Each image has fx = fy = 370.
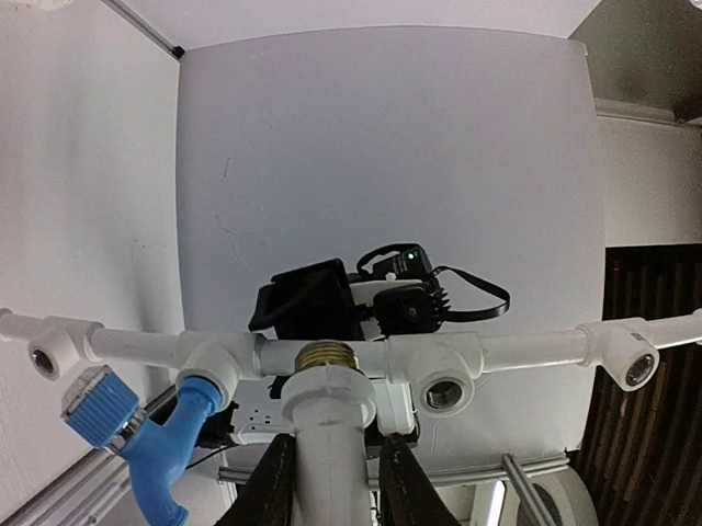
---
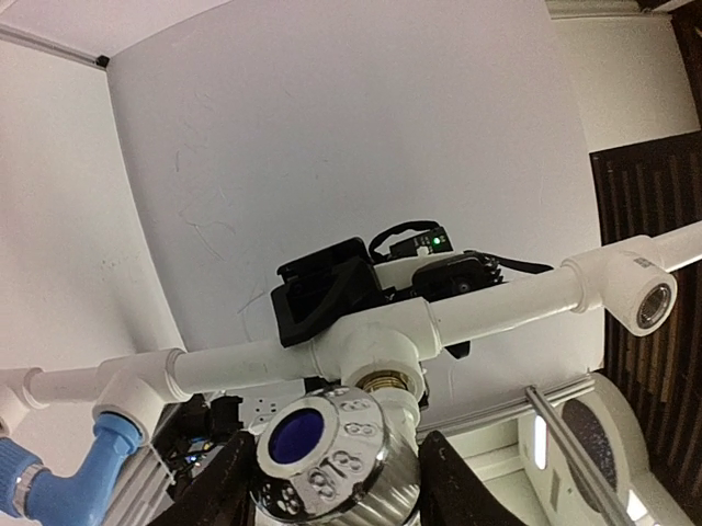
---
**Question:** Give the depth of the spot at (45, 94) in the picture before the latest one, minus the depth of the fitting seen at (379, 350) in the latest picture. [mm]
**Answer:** 189 mm

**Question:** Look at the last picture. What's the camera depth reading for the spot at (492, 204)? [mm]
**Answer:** 699 mm

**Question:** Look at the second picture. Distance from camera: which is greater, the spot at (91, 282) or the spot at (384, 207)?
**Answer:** The spot at (384, 207)

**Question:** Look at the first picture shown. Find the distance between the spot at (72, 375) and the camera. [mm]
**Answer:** 405 mm

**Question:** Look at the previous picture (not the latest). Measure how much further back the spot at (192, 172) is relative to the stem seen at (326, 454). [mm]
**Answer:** 688 mm

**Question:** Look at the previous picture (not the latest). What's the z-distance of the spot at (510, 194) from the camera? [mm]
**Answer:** 725 mm

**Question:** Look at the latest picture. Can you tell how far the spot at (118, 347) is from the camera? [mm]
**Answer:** 549 mm

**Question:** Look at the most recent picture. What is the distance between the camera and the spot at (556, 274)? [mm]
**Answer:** 182 mm

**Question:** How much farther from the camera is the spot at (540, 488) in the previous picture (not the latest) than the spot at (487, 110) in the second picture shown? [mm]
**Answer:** 1692 mm

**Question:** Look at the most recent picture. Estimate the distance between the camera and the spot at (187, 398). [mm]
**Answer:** 201 mm

